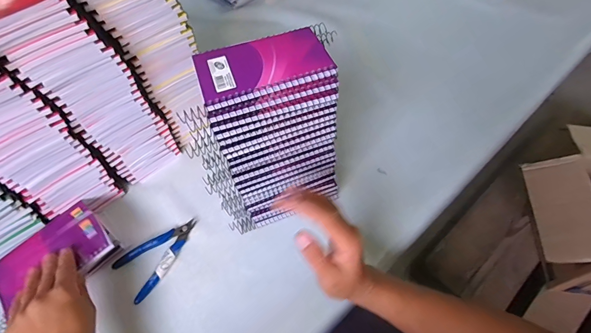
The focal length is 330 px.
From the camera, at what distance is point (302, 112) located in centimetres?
34.0

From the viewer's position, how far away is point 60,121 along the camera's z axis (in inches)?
15.28

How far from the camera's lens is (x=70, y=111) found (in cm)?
39.3

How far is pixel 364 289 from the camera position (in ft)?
1.163

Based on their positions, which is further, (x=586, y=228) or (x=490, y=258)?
(x=490, y=258)

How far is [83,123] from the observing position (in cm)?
41.4

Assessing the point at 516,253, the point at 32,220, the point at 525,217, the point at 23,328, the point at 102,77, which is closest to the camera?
the point at 23,328

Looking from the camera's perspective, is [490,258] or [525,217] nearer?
[490,258]

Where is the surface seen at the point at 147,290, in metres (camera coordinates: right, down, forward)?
(-0.192, 0.160, 0.431)

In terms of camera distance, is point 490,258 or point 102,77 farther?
point 490,258

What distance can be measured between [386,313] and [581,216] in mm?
773

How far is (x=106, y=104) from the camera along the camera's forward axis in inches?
16.57

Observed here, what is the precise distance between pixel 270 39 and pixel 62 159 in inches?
11.92

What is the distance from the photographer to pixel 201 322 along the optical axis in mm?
413

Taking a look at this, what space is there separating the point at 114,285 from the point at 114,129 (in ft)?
0.677

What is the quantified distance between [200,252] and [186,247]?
0.022 m

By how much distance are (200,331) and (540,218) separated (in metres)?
0.898

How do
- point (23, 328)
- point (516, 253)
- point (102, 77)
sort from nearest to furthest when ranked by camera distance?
point (23, 328) < point (102, 77) < point (516, 253)

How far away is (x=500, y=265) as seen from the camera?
3.309 ft

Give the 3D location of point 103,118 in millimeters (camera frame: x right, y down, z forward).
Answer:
(-248, -62, 430)

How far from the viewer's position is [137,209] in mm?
513

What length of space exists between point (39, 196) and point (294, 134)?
1.115 feet

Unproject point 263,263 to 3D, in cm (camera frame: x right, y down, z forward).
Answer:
(-4.3, 13.3, 45.7)
